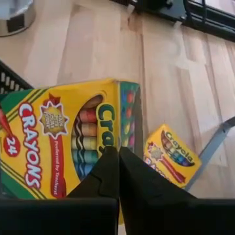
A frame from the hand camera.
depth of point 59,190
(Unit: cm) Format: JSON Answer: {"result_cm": 13.4}
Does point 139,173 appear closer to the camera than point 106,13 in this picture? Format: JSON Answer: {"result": true}
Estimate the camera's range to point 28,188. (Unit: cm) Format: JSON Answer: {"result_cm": 14.3}
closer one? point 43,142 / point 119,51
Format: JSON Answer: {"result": "point 43,142"}
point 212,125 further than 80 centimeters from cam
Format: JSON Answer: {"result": false}
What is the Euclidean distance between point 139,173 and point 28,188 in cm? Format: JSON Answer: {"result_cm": 10.1}
